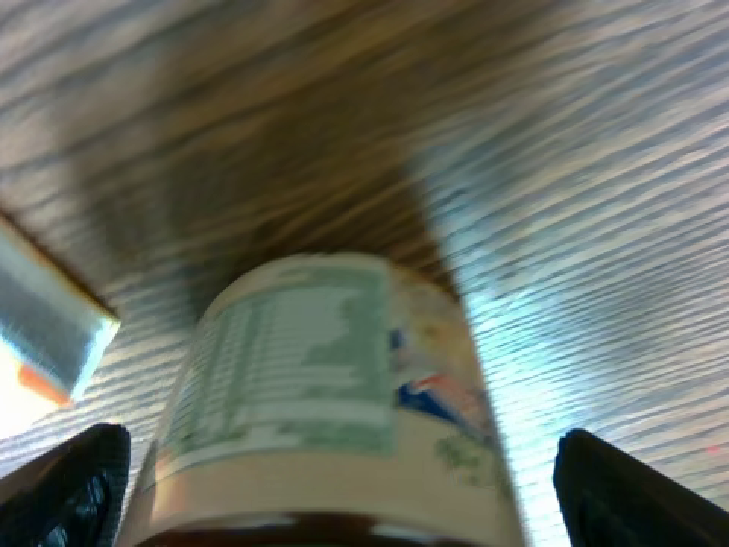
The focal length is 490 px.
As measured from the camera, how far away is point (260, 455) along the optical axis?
6.6cm

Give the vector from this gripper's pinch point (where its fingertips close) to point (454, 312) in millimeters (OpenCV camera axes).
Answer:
(24, -26, 14)

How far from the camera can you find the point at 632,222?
0.340 feet

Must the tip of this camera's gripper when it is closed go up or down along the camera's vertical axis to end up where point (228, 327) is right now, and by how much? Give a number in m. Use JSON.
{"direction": "up", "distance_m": 0.024}

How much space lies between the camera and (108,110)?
8.8 centimetres

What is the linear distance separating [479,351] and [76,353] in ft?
0.305

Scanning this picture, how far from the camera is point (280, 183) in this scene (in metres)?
0.097

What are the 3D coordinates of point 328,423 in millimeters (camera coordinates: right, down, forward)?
(-5, 21, 69)

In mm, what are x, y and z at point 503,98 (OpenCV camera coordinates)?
(25, -31, 88)

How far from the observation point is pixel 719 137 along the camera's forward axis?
0.306ft

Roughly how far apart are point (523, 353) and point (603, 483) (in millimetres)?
48

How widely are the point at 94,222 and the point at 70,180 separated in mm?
10

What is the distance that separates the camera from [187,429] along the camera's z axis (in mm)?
75

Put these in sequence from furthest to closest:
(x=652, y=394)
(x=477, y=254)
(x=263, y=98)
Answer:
(x=652, y=394)
(x=477, y=254)
(x=263, y=98)

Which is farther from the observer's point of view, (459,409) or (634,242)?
(634,242)

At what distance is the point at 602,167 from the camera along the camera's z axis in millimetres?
96

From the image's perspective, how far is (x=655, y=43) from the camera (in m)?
0.083

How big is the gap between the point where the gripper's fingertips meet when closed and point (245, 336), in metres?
0.030

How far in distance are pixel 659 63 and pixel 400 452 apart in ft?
0.254

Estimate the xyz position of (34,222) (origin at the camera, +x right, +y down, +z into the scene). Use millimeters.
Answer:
(-70, -11, 101)

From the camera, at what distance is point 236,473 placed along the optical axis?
0.211 feet

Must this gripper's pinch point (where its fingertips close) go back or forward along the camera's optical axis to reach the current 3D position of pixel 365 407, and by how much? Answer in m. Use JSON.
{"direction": "back", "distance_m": 0.024}

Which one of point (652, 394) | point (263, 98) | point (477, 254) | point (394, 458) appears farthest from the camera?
point (652, 394)

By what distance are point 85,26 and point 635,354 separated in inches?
5.44

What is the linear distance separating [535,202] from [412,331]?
0.038 m
